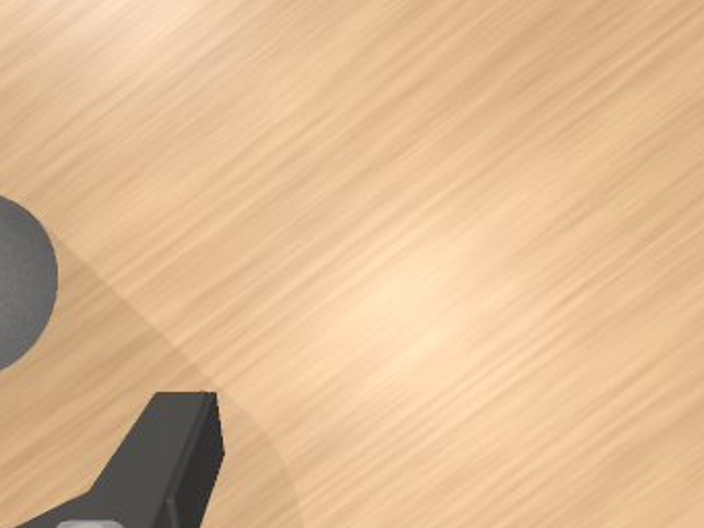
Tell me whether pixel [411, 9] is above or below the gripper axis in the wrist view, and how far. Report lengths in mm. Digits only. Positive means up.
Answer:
20
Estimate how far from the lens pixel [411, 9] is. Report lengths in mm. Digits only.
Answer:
275
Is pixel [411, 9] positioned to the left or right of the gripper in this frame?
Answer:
left
